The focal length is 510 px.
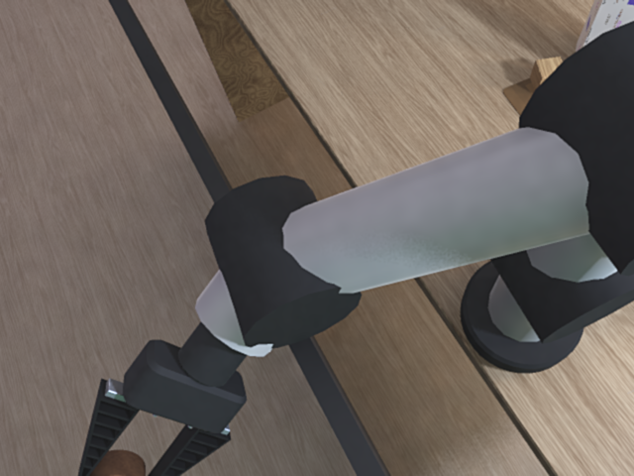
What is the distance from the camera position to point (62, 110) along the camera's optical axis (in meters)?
2.105

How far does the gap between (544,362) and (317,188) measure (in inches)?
51.70

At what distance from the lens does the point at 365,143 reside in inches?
28.39

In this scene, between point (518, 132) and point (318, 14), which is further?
point (318, 14)

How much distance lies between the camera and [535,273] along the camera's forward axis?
0.397 meters

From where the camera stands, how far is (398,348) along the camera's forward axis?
1.505 m

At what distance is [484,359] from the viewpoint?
1.860ft

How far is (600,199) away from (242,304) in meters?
0.253

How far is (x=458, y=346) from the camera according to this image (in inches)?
58.35

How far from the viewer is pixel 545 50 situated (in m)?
0.749

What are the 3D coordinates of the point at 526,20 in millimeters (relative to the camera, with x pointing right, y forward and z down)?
(328, 779, -340)

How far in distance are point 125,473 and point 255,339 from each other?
191 millimetres

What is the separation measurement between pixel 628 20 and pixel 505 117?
18.3 cm

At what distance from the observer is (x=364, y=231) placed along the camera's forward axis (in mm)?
349

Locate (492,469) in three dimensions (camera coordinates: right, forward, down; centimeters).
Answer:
(46.9, 133.2, 61.7)

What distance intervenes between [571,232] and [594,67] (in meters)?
0.094

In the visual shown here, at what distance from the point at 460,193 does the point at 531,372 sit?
32.8 cm

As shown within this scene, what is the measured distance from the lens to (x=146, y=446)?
4.891 ft

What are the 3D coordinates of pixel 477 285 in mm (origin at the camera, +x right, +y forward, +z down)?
(185, 574, 54)
